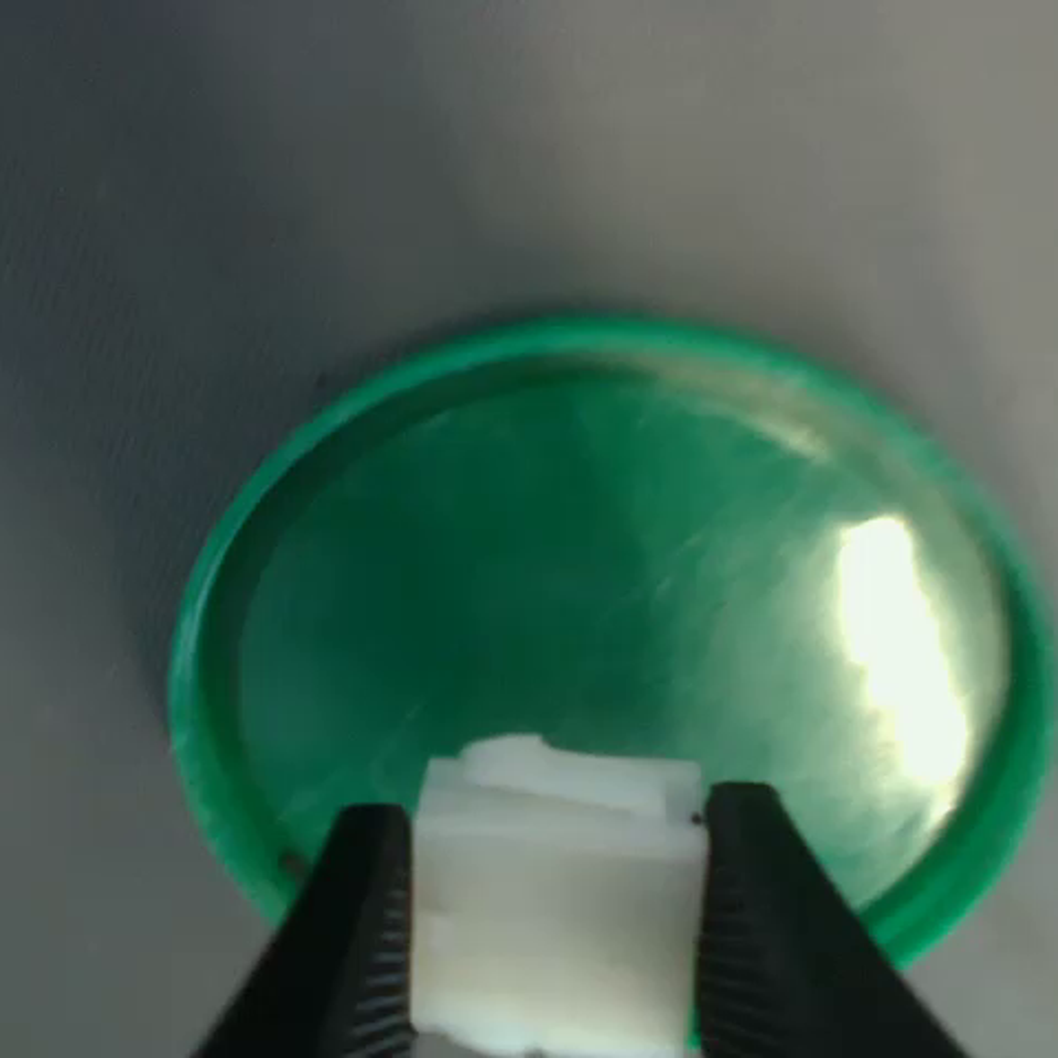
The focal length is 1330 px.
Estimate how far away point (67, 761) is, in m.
0.156
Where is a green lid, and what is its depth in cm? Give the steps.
Location: (633, 538)
Edge pixels: (183, 603), (1054, 658)
Size in pixels = √((1054 − 183)² + (658 − 603)²) = 873 px
Actual size ≈ 9.0 cm
Distance from the camera = focal length × actual size / size in pixels = 1330 × 9.0 / 873 = 13.7 cm
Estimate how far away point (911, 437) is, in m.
0.129
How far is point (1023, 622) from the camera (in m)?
0.136
